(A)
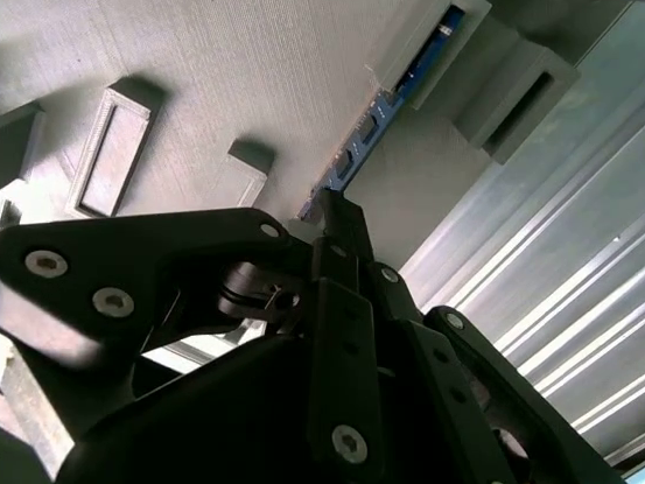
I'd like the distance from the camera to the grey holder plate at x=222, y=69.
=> Looking through the camera, the grey holder plate at x=222, y=69 is about 164mm away.
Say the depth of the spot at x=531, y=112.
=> From the lens, the spot at x=531, y=112 is about 148mm away.
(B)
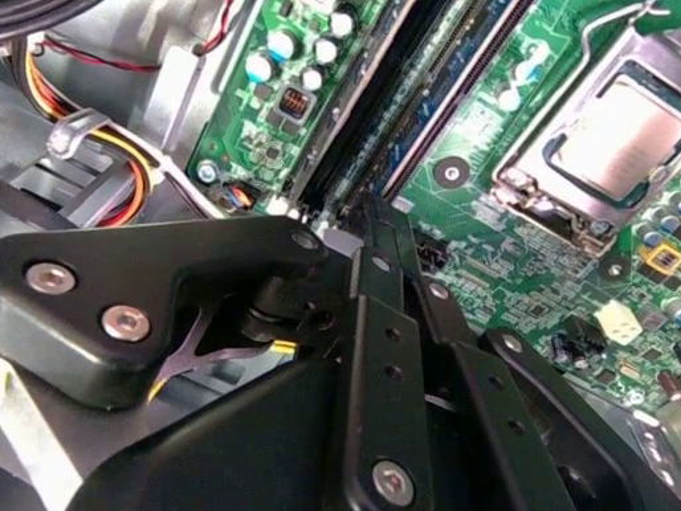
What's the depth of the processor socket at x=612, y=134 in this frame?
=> The depth at the processor socket at x=612, y=134 is 165mm.
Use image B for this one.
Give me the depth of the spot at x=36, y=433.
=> From the lens, the spot at x=36, y=433 is about 69mm away.
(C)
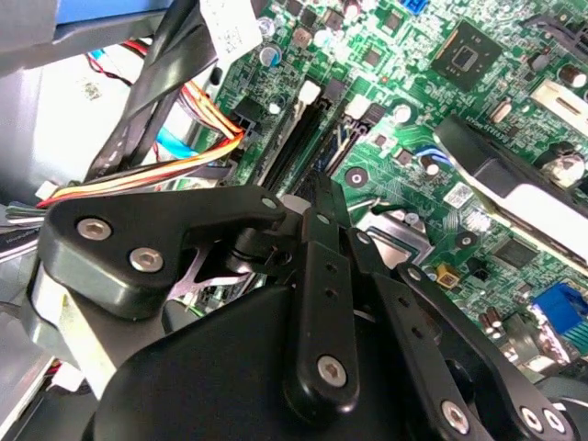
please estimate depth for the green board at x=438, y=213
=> Looking through the camera, the green board at x=438, y=213 is about 197mm away.
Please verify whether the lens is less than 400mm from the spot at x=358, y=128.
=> Yes
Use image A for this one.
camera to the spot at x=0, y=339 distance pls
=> The camera sees the spot at x=0, y=339 at a depth of 71mm.
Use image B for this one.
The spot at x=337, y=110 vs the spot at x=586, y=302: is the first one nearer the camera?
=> Yes
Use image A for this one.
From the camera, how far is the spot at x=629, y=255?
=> The spot at x=629, y=255 appears at a camera distance of 211mm.
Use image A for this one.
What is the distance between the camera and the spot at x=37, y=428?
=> Seen from the camera, the spot at x=37, y=428 lies at a depth of 68mm.
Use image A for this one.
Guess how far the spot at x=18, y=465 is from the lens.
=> The range from the camera to the spot at x=18, y=465 is 1553mm.
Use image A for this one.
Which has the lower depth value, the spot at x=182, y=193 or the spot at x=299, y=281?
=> Depth-wise, of the spot at x=182, y=193 and the spot at x=299, y=281, the nearer is the spot at x=299, y=281.
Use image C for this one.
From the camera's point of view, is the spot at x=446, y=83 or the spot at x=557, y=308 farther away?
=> Of the spot at x=557, y=308 and the spot at x=446, y=83, the more distant from the viewpoint is the spot at x=557, y=308.
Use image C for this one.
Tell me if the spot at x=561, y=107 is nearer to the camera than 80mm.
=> No
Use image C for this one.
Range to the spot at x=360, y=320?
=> The spot at x=360, y=320 sits 94mm from the camera.
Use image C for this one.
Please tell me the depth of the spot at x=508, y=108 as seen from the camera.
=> The estimated depth of the spot at x=508, y=108 from the camera is 161mm.
